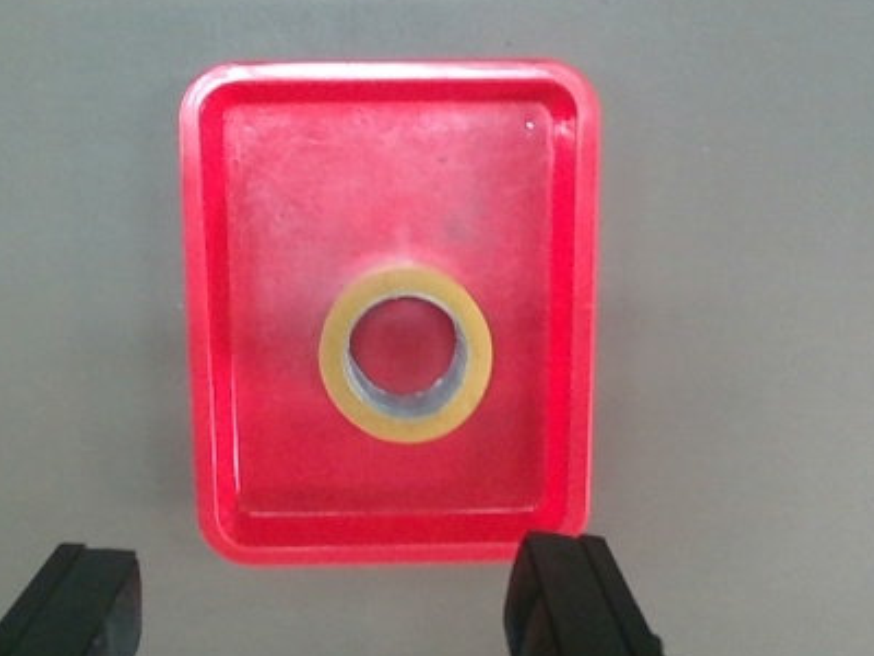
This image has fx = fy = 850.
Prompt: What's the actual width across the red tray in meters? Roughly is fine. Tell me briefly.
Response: 0.27 metres or so.

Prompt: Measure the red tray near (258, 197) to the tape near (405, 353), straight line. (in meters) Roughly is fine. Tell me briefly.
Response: roughly 0.14 metres

